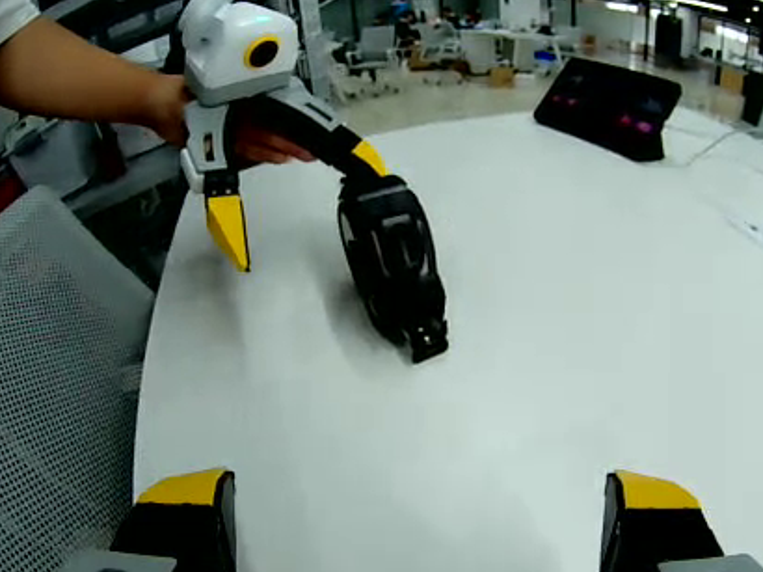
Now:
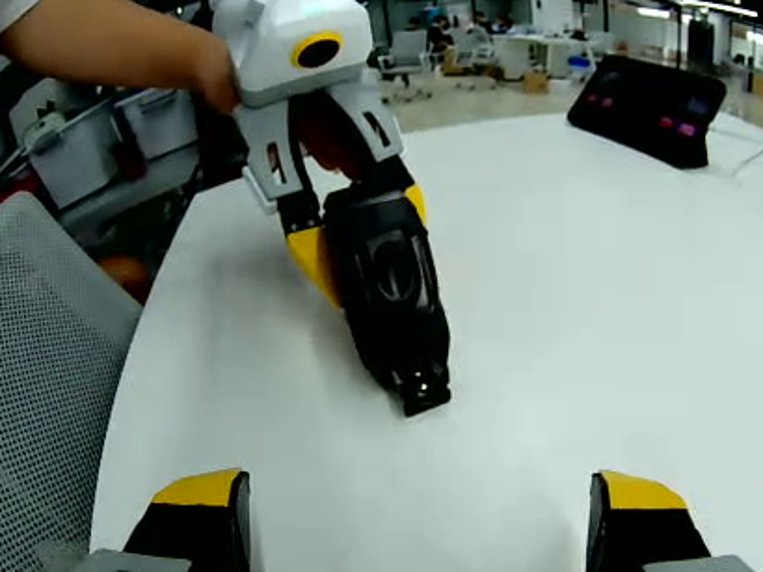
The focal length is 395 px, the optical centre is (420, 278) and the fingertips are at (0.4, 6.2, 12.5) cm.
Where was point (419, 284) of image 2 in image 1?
[423, 256]
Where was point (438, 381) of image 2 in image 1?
[438, 333]
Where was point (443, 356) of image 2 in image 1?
[440, 314]
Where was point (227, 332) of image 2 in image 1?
[242, 311]
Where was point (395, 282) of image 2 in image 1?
[407, 253]
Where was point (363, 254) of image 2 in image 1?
[380, 233]
